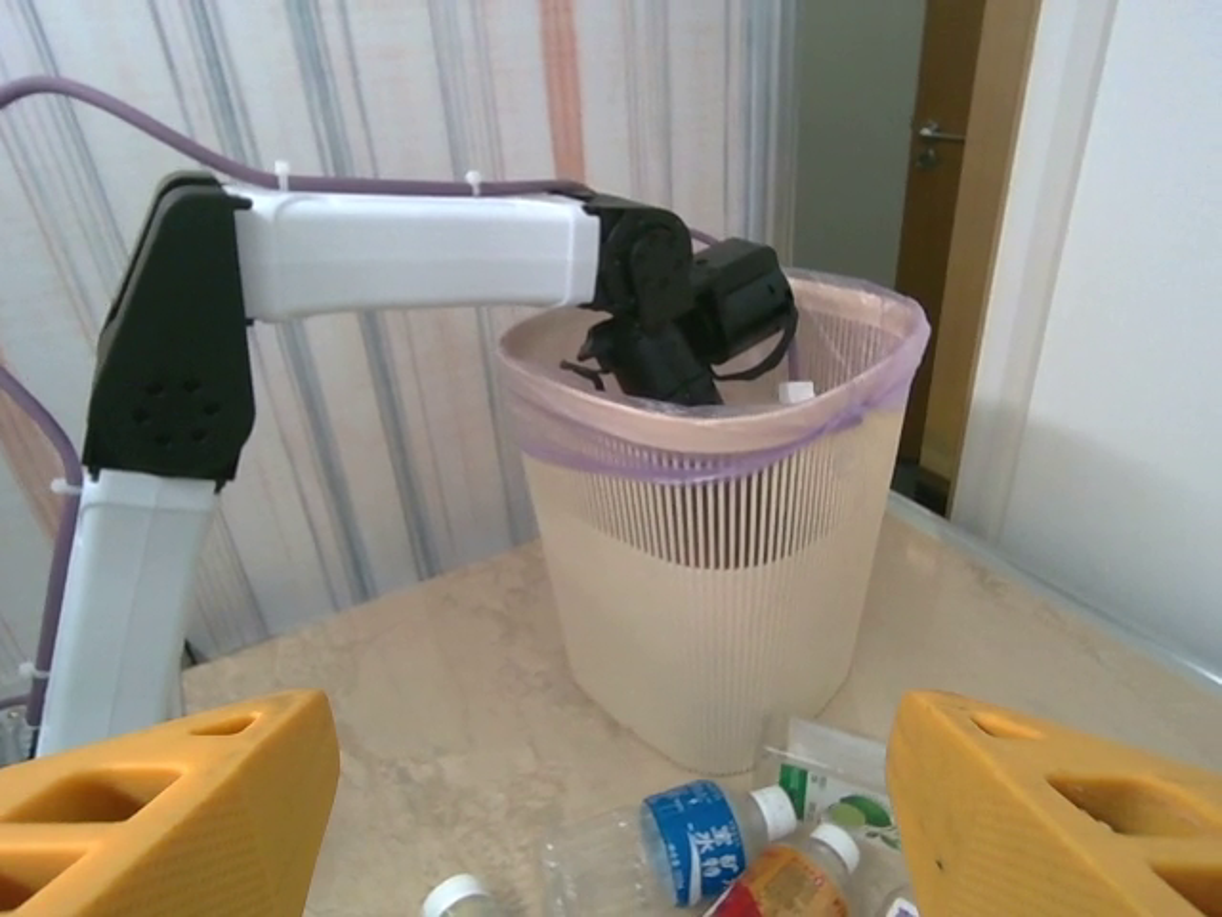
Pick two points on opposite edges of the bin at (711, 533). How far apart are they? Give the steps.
Physical span ≈ 24.1 cm
Edge pixels: (546, 557), (885, 502)
Apparent span = sqrt((885 - 546)^2 + (557 - 502)^2) = 343 px
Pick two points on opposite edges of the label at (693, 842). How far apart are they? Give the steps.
Physical span ≈ 4.4 cm
Edge pixels: (667, 851), (738, 829)
Apparent span = sqrt((738 - 667)^2 + (851 - 829)^2) = 74 px
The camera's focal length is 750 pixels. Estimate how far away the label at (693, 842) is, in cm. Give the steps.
Depth = focal length * physical span / apparent span = 750 * 4.4 / 74 = 44.6 cm
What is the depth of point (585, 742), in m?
0.58
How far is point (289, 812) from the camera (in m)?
0.08
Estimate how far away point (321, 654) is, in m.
0.69
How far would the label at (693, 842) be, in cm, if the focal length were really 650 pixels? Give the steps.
Depth = focal length * physical span / apparent span = 650 * 4.4 / 74 = 38.6 cm
